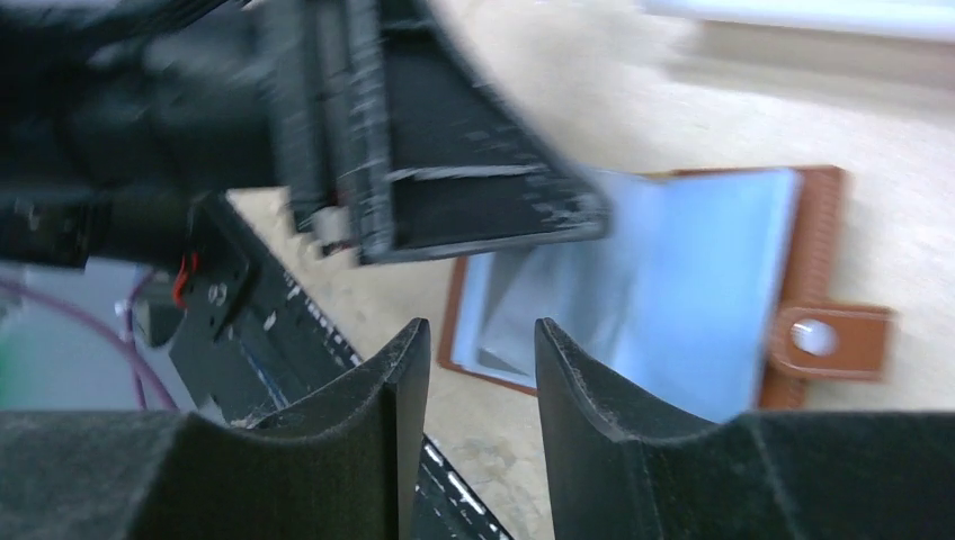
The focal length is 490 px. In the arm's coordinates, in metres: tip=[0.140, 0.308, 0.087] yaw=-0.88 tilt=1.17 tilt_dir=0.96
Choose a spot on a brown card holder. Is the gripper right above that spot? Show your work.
Brown card holder: pixel (860, 323)
Going straight down, the gripper lands at: (576, 342)
Error right in the picture ≈ 0.098 m
Error up in the picture ≈ -0.001 m
Picture right, in the arm's axes = (cos(yaw), sin(yaw)) = (cos(-0.88), sin(-0.88)) = (0.637, -0.771)
Picture up, in the arm's axes = (-sin(yaw), cos(yaw)) = (0.771, 0.637)
Move = error right × picture right + error up × picture up = 0.098 × (0.637, -0.771) + (-0.001) × (0.771, 0.637) = (0.062, -0.076) m
New position = tip + move = (0.140, 0.308) + (0.062, -0.076) = (0.202, 0.232) m
Length of the move = √(0.062² + (-0.076)²) = 0.098 m
Lined up (within 0.02 m)? 0.098 ≥ 0.02, so no
